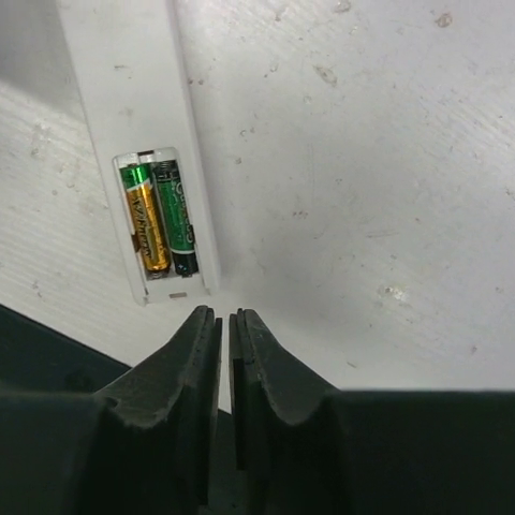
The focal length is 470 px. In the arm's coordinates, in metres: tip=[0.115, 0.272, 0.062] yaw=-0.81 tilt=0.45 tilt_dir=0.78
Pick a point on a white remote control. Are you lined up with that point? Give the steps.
White remote control: pixel (135, 118)
Where the gripper would land: (226, 246)
Error right in the image ≈ -0.030 m
Error up in the image ≈ 0.056 m
Image right, in the arm's axes = (cos(yaw), sin(yaw)) = (cos(-0.81), sin(-0.81)) = (0.689, -0.724)
Image up, in the arm's axes = (-sin(yaw), cos(yaw)) = (0.724, 0.689)
Move = error right × image right + error up × image up = -0.030 × (0.689, -0.724) + 0.056 × (0.724, 0.689) = (0.020, 0.060) m
Goal = tip + move = (0.115, 0.272) + (0.020, 0.060) = (0.135, 0.332) m
Distance to move = √(0.020² + 0.060²) = 0.063 m
Lined up (within 0.02 m)? 0.063 ≥ 0.02, so no
